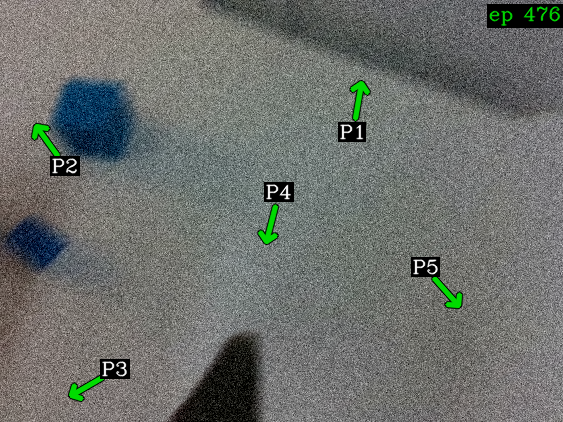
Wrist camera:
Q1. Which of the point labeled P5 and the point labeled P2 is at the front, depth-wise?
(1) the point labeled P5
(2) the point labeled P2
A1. (1)

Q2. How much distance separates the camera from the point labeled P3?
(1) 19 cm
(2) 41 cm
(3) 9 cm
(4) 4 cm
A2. (2)

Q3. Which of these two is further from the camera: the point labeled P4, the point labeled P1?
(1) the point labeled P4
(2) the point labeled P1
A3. (2)

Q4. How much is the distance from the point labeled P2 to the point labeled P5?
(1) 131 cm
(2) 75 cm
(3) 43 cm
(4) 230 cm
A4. (3)

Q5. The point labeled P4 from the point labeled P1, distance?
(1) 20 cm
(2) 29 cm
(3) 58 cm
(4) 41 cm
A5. (1)

